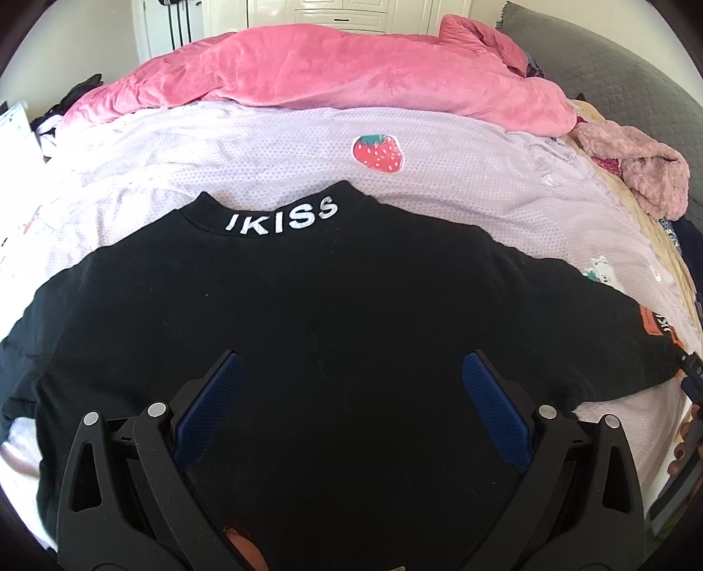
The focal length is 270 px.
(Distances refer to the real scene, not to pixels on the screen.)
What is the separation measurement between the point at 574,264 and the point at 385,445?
27.8 centimetres

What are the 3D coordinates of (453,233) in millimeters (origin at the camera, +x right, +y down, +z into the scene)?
(87, -40, 217)

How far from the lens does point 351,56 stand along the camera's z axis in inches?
12.05

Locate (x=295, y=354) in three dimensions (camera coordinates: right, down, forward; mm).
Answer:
(-32, 44, 152)

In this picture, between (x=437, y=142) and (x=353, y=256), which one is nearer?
(x=353, y=256)

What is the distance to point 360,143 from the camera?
290mm

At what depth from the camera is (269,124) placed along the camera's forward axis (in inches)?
12.34

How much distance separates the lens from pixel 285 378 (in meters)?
0.14

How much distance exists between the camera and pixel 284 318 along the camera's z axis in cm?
16.6

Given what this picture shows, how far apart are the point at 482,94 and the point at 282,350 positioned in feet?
1.55

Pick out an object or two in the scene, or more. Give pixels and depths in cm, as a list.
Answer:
- lilac bedspread (264, 149): 28.0 cm

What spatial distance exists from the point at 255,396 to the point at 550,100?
2.552ft

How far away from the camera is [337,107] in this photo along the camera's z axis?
13.57 inches

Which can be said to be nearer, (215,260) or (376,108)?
(215,260)

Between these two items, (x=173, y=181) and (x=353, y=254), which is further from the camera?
(x=173, y=181)

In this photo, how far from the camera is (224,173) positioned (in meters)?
0.25

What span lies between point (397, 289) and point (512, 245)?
14.1cm

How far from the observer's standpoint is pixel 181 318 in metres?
0.15
